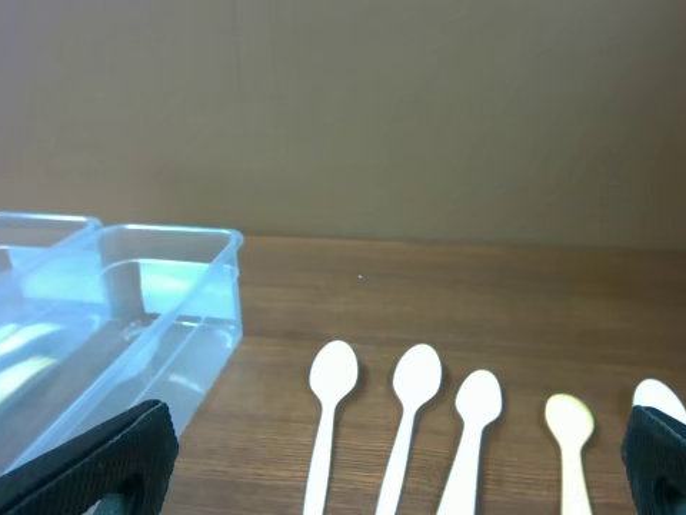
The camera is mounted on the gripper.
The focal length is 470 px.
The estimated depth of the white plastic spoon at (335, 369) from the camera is 376 millimetres.
